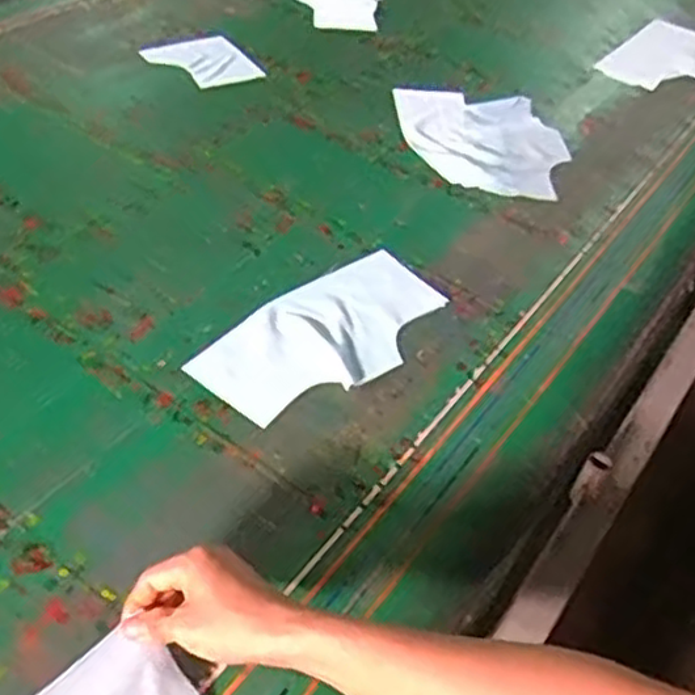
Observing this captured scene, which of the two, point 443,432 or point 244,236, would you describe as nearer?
point 443,432

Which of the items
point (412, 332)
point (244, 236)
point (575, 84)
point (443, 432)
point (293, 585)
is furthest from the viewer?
point (575, 84)

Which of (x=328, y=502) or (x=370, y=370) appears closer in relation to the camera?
(x=328, y=502)

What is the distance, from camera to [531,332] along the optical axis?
89.3 centimetres

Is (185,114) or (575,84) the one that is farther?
(575,84)

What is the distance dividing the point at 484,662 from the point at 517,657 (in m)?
0.019

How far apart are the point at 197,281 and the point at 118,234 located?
0.125 metres

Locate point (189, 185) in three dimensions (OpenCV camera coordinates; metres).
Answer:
(-0.202, -0.207, 1.035)

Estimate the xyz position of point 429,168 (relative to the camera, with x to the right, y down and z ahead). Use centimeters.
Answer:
(11.1, -24.3, 110.9)

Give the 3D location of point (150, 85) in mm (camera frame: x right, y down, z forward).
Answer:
(-294, -389, 1202)

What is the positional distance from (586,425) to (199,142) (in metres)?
0.635

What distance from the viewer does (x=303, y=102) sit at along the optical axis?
1224mm

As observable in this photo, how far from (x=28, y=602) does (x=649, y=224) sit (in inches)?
34.39

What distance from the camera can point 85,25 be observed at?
1.313 m

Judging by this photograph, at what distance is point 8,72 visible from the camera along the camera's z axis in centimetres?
118.8

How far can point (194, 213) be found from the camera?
39.28 inches

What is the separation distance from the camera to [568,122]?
123.8 cm

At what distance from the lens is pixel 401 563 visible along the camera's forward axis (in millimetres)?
700

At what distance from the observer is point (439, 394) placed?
826 mm

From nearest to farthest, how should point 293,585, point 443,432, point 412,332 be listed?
1. point 293,585
2. point 443,432
3. point 412,332

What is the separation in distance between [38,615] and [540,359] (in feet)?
1.766

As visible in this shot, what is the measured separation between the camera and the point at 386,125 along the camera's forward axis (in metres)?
1.189

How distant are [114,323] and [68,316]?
0.049 m
